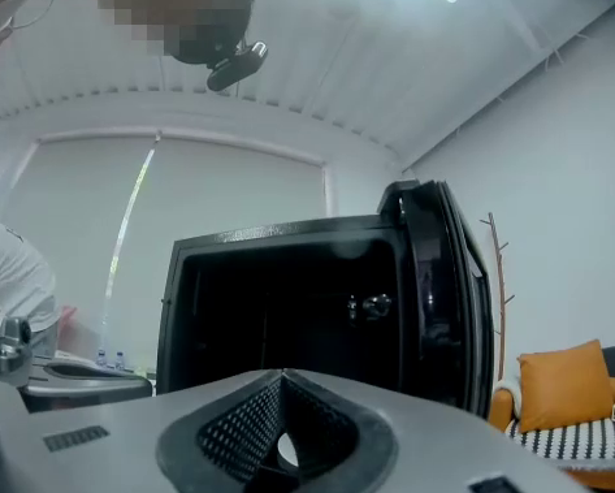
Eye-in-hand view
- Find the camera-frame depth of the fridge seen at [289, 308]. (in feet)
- 1.7 feet
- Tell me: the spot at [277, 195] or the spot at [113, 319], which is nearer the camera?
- the spot at [113, 319]
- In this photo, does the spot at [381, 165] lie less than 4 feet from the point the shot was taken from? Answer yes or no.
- no
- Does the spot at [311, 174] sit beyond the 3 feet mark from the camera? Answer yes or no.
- yes
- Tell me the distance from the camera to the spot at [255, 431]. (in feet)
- 0.2 feet
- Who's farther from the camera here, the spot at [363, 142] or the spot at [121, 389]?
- the spot at [363, 142]
